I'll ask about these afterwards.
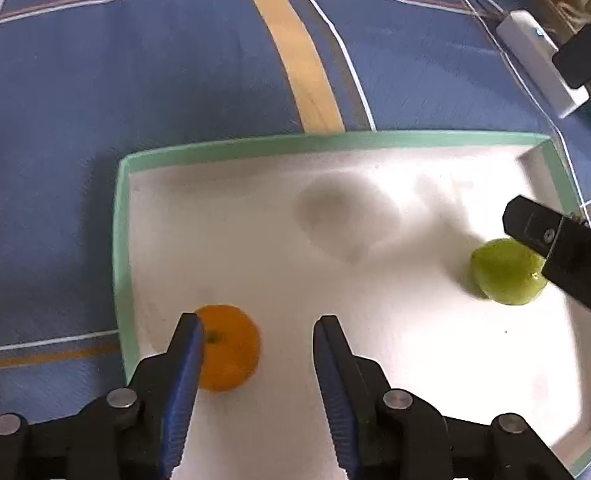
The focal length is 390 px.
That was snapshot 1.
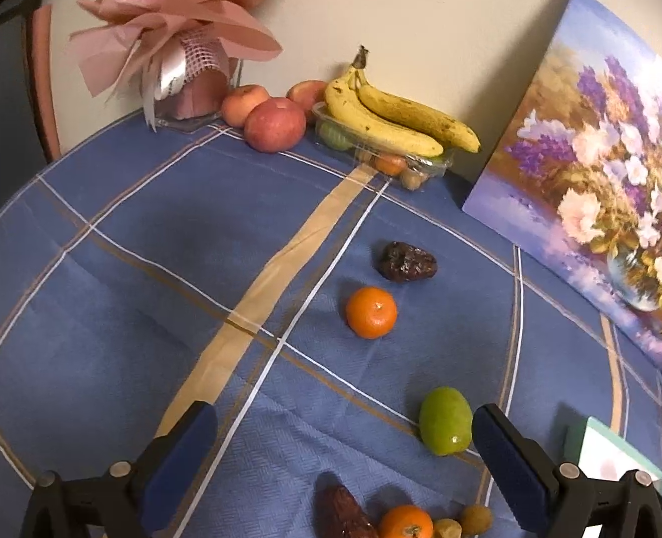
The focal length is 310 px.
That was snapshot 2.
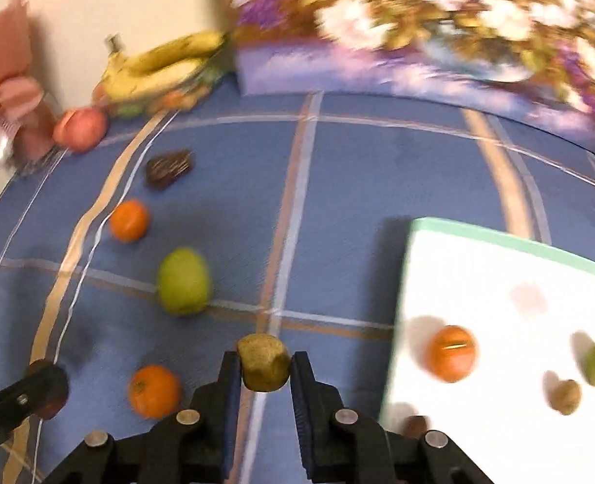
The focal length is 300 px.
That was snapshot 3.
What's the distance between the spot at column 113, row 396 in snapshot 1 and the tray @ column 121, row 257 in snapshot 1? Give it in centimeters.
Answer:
The tray @ column 121, row 257 in snapshot 1 lies at a distance from the spot at column 113, row 396 in snapshot 1 of about 8.2 cm.
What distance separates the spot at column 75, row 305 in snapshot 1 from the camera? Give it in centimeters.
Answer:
The spot at column 75, row 305 in snapshot 1 has a depth from the camera of 15.7 cm.
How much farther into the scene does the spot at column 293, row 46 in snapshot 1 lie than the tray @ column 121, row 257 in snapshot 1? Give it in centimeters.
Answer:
The distance from the camera to the spot at column 293, row 46 in snapshot 1 exceeds that to the tray @ column 121, row 257 in snapshot 1 by 8.5 cm.
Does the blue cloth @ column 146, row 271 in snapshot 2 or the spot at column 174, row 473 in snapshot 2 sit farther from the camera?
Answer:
Of the blue cloth @ column 146, row 271 in snapshot 2 and the spot at column 174, row 473 in snapshot 2, the one with the larger depth is the blue cloth @ column 146, row 271 in snapshot 2.
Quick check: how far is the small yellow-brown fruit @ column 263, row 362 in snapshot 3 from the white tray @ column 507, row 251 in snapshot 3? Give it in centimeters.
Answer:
The 3D distance between the small yellow-brown fruit @ column 263, row 362 in snapshot 3 and the white tray @ column 507, row 251 in snapshot 3 comes to 20.4 cm.
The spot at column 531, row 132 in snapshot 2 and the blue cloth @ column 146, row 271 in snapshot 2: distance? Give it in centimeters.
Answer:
The distance of the spot at column 531, row 132 in snapshot 2 from the blue cloth @ column 146, row 271 in snapshot 2 is about 43.4 cm.
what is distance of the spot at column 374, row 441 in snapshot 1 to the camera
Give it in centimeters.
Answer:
The spot at column 374, row 441 in snapshot 1 lies at roughly 7.0 cm from the camera.
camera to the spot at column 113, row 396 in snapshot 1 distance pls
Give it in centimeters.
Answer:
Relative to the camera, the spot at column 113, row 396 in snapshot 1 sits at a depth of 7.4 cm.
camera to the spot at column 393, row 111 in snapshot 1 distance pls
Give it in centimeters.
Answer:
From where the picture was taken, the spot at column 393, row 111 in snapshot 1 is about 23.6 cm away.
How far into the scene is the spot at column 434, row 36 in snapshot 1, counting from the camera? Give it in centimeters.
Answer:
The distance between the lens and the spot at column 434, row 36 in snapshot 1 is 28.1 cm.
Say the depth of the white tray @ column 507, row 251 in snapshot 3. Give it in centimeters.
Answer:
The white tray @ column 507, row 251 in snapshot 3 appears at a camera distance of 19.4 cm.
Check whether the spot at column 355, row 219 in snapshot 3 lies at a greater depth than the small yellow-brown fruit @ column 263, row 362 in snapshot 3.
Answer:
yes
